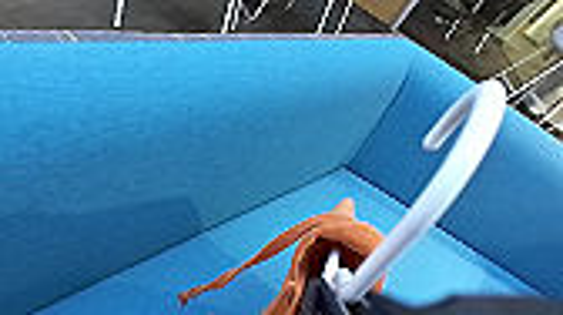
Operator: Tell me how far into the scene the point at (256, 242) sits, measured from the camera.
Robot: 578 millimeters.
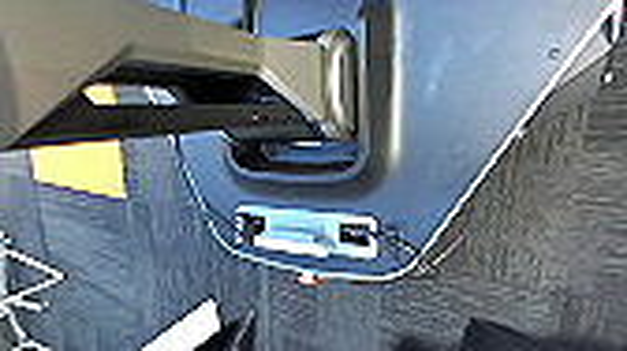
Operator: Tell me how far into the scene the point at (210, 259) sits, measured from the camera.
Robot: 988 millimeters.
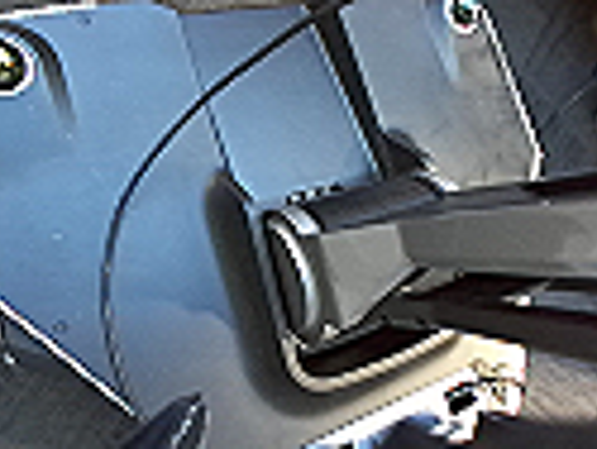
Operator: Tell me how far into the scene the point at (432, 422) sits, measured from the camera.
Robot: 453 millimeters.
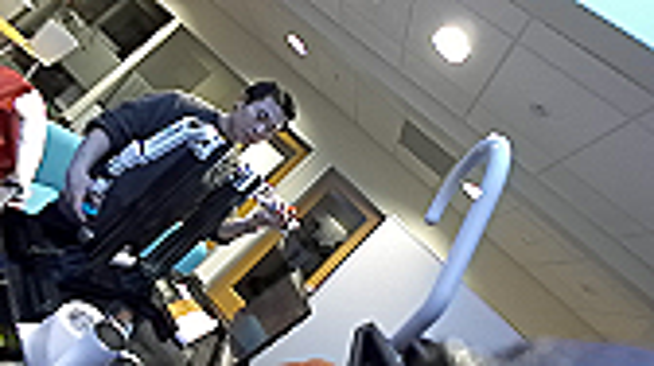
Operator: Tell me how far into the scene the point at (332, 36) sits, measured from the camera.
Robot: 3002 millimeters.
